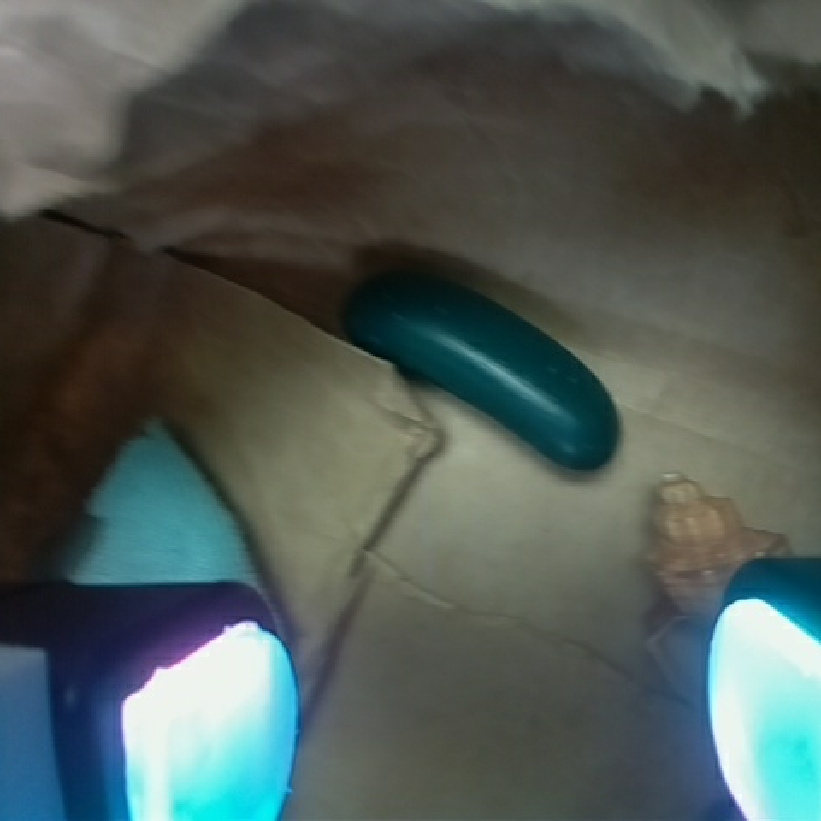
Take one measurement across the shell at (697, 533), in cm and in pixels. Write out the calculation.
True size ≈ 2.2 cm
Opposite edges: (650, 568), (736, 506)
Size in pixels = √((736 − 650)² + (568 − 506)²) = 106 px
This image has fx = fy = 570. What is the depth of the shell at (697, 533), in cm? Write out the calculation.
Depth = focal length × true size / size in pixels = 570 × 2.2 / 106 = 11.8 cm
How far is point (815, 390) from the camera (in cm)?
12.7
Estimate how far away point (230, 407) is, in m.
0.15
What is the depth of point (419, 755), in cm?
14.0
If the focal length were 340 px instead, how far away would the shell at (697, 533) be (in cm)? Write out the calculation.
Depth = focal length × true size / size in pixels = 340 × 2.2 / 106 = 7.1 cm
